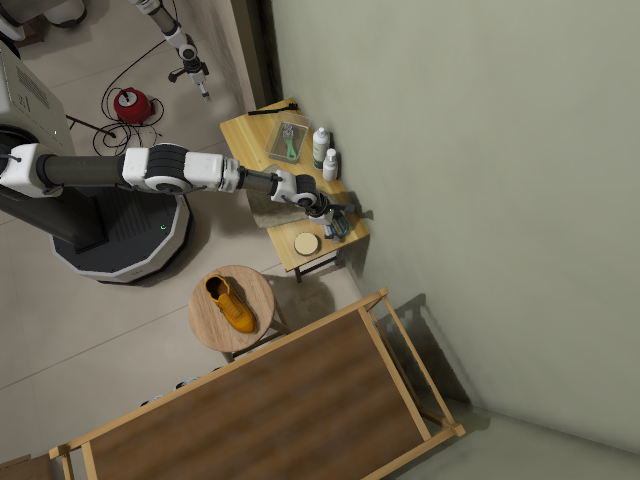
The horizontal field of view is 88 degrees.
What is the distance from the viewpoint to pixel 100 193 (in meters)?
1.457

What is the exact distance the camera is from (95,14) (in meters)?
2.192

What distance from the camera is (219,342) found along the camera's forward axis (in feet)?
3.491

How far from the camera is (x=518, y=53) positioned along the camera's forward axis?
0.342 metres

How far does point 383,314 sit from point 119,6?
2629 millimetres

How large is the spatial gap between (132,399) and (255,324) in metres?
0.797

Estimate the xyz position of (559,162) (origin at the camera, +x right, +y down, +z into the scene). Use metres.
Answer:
(0.255, -0.082, 0.350)

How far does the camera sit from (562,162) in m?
0.347

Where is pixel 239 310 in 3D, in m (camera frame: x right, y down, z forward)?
(-0.257, 0.225, 1.050)

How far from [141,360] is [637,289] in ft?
5.445

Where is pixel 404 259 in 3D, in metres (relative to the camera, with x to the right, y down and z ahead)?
(0.224, 0.052, 0.872)

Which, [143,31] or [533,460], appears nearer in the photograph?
[533,460]

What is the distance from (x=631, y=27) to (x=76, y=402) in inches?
75.55

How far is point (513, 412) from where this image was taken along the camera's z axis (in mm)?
667

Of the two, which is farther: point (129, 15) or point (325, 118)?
point (129, 15)

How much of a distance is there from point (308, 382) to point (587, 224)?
527mm

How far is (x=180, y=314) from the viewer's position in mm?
1532

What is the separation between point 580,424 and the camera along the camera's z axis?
49.3 centimetres

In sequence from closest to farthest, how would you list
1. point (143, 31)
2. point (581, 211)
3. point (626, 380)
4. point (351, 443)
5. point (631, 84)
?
point (631, 84)
point (581, 211)
point (626, 380)
point (351, 443)
point (143, 31)

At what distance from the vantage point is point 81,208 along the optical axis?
1.294m

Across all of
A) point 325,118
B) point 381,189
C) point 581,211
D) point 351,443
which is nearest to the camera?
point 581,211

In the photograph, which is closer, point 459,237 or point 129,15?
point 459,237

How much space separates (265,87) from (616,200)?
4.833ft
